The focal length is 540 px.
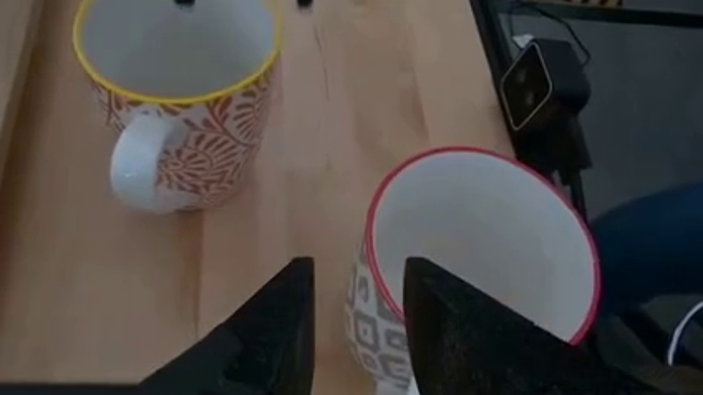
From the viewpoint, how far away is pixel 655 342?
49.31 inches

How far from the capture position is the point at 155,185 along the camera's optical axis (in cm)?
20.4

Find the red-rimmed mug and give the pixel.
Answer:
(489, 231)

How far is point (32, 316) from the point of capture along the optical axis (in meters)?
0.251

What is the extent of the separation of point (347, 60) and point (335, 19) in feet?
0.136

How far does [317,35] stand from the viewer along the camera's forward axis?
1.248 feet

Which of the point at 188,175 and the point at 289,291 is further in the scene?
the point at 188,175

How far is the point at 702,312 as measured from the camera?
4.267 ft

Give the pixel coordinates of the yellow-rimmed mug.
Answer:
(178,88)

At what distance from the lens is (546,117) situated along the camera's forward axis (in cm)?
32.8

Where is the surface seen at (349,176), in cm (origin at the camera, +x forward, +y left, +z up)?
(32.5, 0.2, 1.2)

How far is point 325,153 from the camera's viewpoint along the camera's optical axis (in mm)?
331

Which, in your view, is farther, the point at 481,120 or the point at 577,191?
the point at 481,120

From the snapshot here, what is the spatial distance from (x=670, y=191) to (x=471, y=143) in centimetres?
53.6

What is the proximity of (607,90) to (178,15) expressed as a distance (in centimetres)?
165.9

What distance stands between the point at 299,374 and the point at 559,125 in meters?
0.289

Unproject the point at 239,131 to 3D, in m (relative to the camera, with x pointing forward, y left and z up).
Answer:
(0.234, 0.050, 0.029)

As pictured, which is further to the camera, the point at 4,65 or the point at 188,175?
the point at 4,65

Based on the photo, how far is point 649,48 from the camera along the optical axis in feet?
5.881
